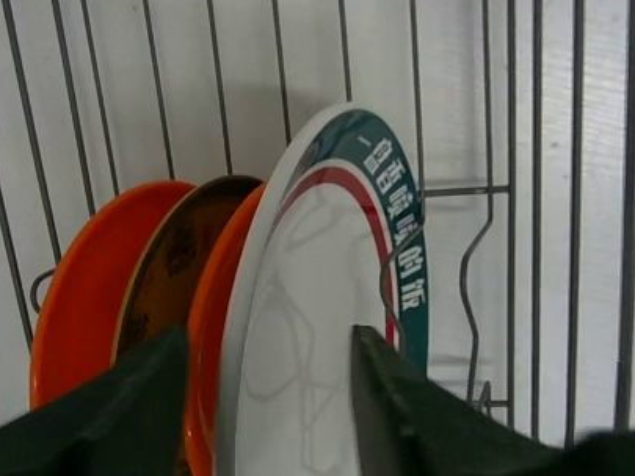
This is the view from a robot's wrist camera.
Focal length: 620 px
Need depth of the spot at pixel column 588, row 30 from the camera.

0.280 m

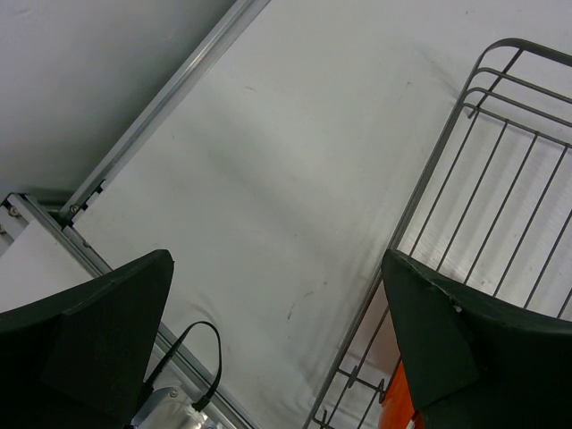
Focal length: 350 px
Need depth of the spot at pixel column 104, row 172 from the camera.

0.451 m

